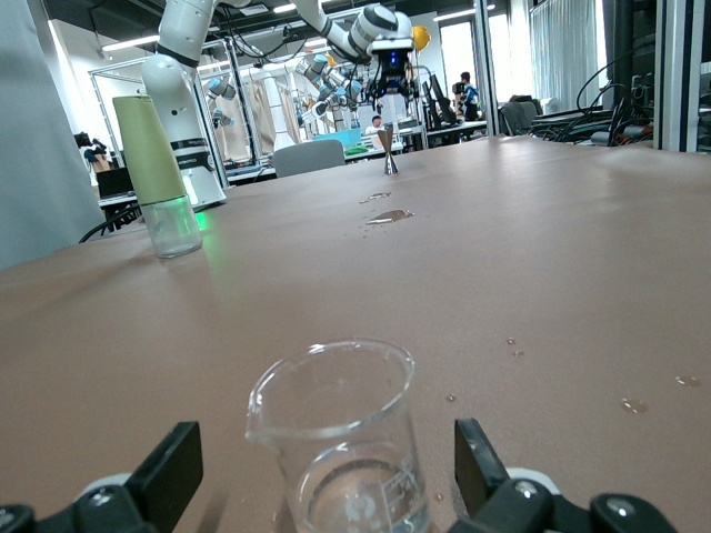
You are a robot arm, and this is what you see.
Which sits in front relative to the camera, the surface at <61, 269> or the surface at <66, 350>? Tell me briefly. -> Looks like the surface at <66, 350>.
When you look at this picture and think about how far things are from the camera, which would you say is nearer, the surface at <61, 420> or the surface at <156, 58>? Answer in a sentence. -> I'd say the surface at <61, 420>.
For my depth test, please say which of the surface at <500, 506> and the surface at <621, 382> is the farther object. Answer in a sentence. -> The surface at <621, 382> is farther.
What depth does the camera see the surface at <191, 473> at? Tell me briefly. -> About 13.9 centimetres from the camera.
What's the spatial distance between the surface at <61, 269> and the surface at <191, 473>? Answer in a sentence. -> It's about 74.6 centimetres.
